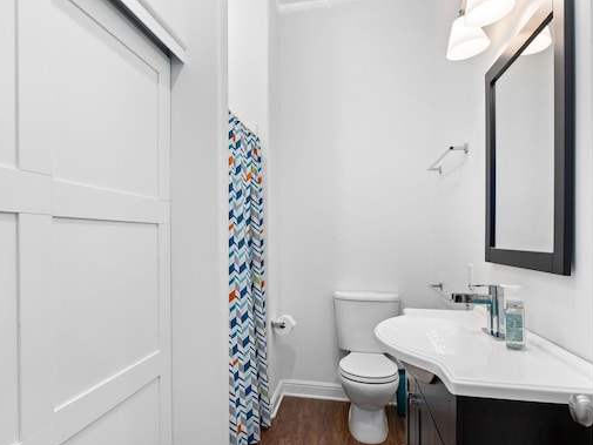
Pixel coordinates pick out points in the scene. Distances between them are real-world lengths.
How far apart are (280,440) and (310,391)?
624mm

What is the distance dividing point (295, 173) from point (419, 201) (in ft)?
2.86

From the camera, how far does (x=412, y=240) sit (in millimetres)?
2685

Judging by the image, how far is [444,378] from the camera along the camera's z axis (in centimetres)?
93

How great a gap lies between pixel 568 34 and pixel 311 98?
1786 millimetres

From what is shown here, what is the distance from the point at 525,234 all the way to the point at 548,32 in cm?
65

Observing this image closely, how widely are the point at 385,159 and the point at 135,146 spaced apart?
186 centimetres

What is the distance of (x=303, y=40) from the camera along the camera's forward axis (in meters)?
2.84

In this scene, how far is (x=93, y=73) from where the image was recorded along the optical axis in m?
1.08

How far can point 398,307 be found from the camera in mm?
2565

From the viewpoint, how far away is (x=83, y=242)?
3.31 feet

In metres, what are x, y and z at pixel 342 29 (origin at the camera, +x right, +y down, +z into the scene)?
(0.31, -1.34, 2.81)

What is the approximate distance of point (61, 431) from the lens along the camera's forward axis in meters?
0.88

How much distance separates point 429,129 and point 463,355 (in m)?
1.90

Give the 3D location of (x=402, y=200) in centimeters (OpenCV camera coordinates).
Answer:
(71, -15, 270)

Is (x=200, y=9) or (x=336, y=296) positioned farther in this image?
(x=336, y=296)

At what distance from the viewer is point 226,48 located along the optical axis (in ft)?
5.31

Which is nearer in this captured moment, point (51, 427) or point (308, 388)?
point (51, 427)

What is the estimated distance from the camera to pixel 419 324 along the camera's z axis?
151 centimetres

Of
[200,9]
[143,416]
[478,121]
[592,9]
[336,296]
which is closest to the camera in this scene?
[592,9]

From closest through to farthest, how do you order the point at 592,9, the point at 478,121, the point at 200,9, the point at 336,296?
1. the point at 592,9
2. the point at 200,9
3. the point at 478,121
4. the point at 336,296

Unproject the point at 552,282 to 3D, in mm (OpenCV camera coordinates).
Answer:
(809, 194, 1289)

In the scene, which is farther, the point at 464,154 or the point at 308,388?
the point at 308,388
